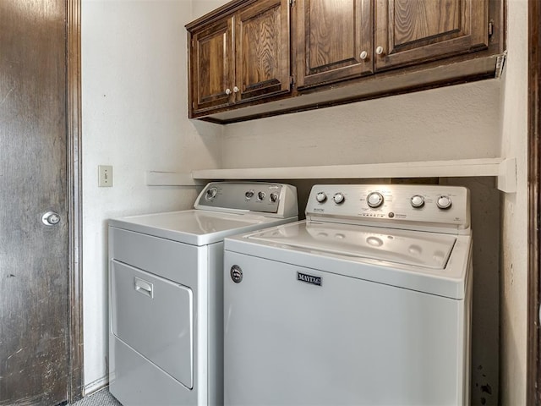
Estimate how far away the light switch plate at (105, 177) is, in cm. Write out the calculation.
Endpoints: (105, 165), (105, 187)
Actual size ≈ 12.0 cm
Size in pixels = 187 − 165 = 22 px
Focal length ≈ 290 px
Depth = focal length × actual size ÷ size in pixels = 290 × 12.0 ÷ 22 = 158.2 cm
